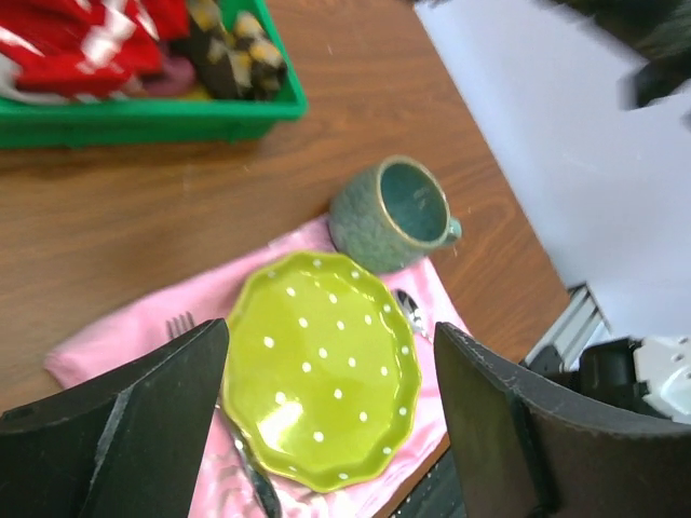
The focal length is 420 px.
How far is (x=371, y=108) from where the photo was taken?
1.794 feet

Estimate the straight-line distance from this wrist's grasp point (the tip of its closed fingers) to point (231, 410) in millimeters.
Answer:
181

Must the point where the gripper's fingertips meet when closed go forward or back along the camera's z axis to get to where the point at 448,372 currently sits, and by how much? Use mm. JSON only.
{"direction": "back", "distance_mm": 21}

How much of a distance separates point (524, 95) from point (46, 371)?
736 millimetres

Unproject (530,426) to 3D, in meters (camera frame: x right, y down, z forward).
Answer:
(0.031, 0.028, 0.072)

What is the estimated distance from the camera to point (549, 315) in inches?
25.02

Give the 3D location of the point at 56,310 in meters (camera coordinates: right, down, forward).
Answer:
(-0.191, 0.031, 0.268)

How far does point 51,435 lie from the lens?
0.06 meters

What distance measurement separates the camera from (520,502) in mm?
76

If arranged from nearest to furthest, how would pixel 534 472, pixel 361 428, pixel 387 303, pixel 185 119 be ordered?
pixel 534 472 → pixel 185 119 → pixel 361 428 → pixel 387 303

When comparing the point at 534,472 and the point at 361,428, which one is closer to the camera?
the point at 534,472

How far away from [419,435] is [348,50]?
18.98 inches

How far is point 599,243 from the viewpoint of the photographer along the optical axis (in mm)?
693

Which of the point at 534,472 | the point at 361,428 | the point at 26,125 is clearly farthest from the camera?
the point at 361,428

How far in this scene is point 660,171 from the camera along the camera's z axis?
60.6cm

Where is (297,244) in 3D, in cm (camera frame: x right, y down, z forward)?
(-5.0, -1.7, 38.7)

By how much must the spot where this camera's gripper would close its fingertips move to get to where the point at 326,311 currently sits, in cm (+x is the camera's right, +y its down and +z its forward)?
(-1.5, 1.9, 23.1)

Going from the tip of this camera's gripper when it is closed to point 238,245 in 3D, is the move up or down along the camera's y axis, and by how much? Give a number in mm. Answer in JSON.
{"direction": "up", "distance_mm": 39}

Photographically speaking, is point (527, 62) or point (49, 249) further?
point (527, 62)

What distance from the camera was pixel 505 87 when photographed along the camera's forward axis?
71.5cm

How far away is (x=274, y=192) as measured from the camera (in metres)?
0.41

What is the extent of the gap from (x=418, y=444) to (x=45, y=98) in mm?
382

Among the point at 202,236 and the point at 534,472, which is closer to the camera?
the point at 534,472

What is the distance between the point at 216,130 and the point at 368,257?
0.570 ft

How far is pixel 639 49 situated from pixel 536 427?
0.614 feet

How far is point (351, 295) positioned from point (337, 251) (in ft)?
0.15

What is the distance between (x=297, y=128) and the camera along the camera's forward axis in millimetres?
453
